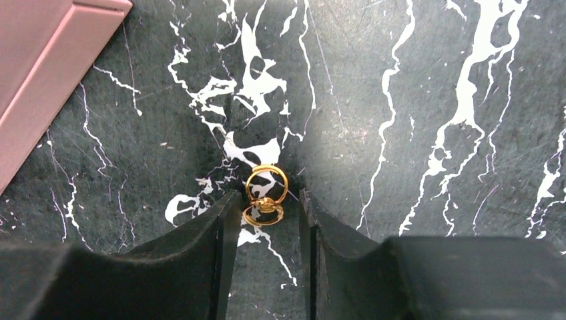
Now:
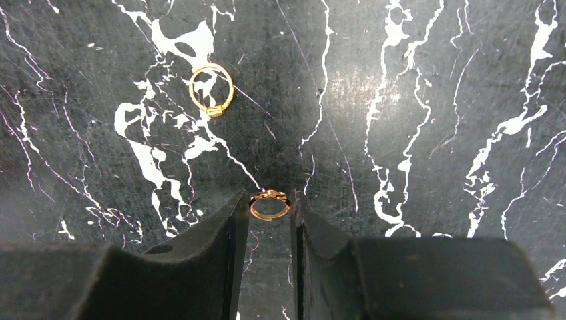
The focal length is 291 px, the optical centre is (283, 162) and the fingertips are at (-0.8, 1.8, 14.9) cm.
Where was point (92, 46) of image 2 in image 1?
[164, 145]
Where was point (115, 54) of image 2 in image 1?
[184, 153]
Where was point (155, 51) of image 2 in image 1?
[224, 155]
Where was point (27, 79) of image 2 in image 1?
[89, 165]
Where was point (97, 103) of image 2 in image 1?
[154, 191]
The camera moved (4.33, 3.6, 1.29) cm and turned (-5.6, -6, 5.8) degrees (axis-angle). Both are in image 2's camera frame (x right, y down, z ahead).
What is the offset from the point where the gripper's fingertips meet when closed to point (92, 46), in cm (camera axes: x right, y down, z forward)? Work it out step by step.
Same point in image 1: (164, 145)
Lens distortion: small
Without the rotation = (164, 145) rotated by (5.6, 6, -5.8) degrees = (195, 128)
Disparity in x = 195 - 92 = 103 px
Pixels from centre = 195 - 283 = -88 px
Depth = (focal length × move right - pixels from centre × move ahead) / disparity = (291 × 4.33 - (-88) × 1.29) / 103 = (1260.03 - (-113.52)) / 103 = 1373.55 / 103 = 13.3 cm
Right of the camera ≈ -8.9 cm
Down from the camera ≈ -5.4 cm
Offset = (right, down, depth) - fingertips = (-8.9, -5.4, 13.3) - (-0.8, 1.8, 14.9) = (-8.1, -7.2, -1.6) cm
Between the fingers? no
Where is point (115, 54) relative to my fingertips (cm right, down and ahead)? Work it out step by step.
Same point in image 1: (184, 153)
Lens distortion: small
Without the rotation = (184, 153) rotated by (5.6, 6, -5.8) degrees = (215, 133)
Disparity in x = 215 - 115 = 100 px
Pixels from centre = 215 - 283 = -68 px
Depth = (focal length × move right - pixels from centre × move ahead) / disparity = (291 × 4.33 - (-68) × 1.29) / 100 = (1260.03 - (-87.72)) / 100 = 1347.75 / 100 = 13.5 cm
Right of the camera = (x - centre x) × depth / focal length = (115 - 283) × 13.5 / 291 = -7.8 cm
Down from the camera = (y - centre y) × depth / focal length = (54 - 162) × 13.5 / 291 = -5.0 cm
Offset = (right, down, depth) - fingertips = (-7.8, -5.0, 13.5) - (-0.8, 1.8, 14.9) = (-7.0, -6.8, -1.4) cm
Between the fingers? no
